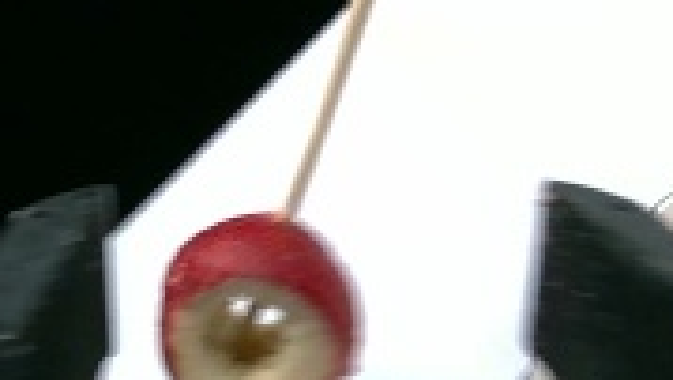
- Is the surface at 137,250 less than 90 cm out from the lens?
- yes
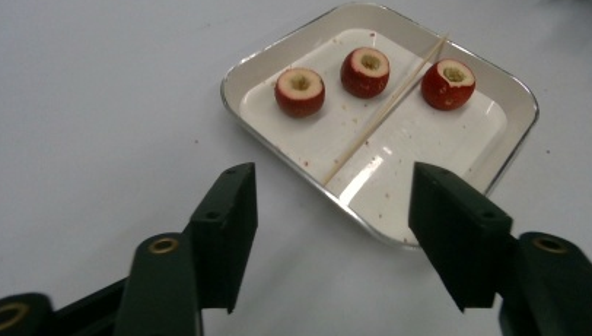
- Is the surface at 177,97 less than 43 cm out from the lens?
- yes
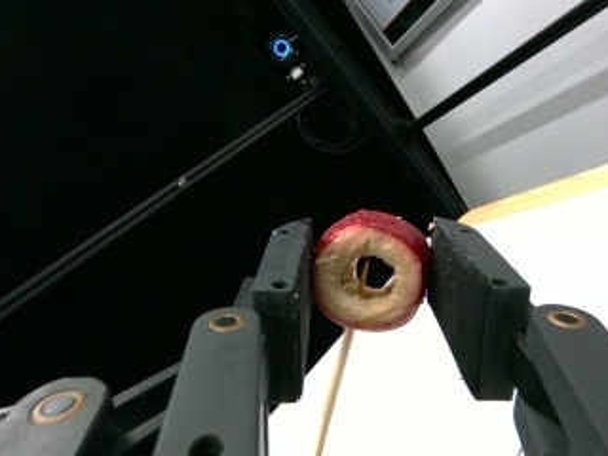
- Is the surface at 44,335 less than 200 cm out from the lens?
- yes
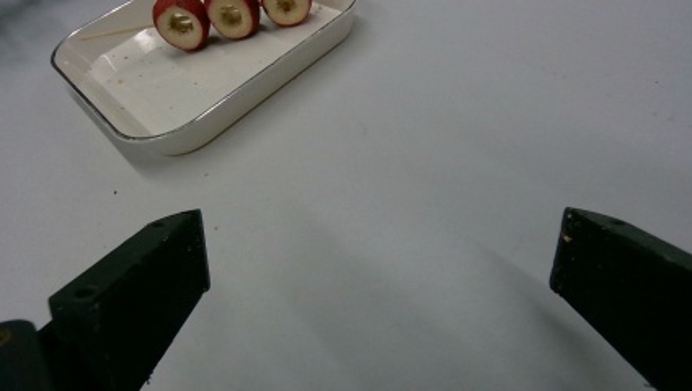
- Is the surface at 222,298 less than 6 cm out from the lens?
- no
